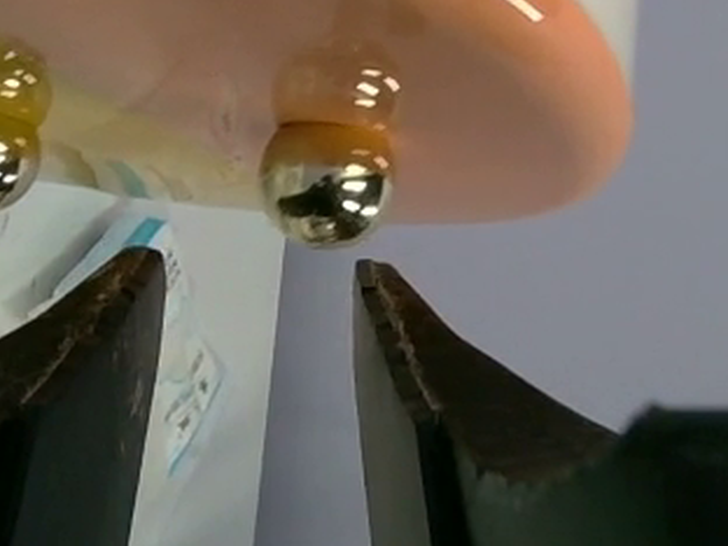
What is the depth value of the spot at pixel (x=677, y=173), in millimeters?
Answer:
592 mm
Can you see whether the spot at pixel (x=316, y=474) or the spot at pixel (x=192, y=379) is farther from the camera?
Answer:
The spot at pixel (x=316, y=474)
The spot at pixel (x=325, y=325) and the spot at pixel (x=316, y=474): distance, in millimeters?
Answer:
111 mm
distance the spot at pixel (x=677, y=173) and the spot at pixel (x=701, y=36)
(in millimeters)
Answer:
87 mm
So how far away from us is the spot at pixel (x=145, y=173) in this picture, in millimeters?
Answer:
227 mm
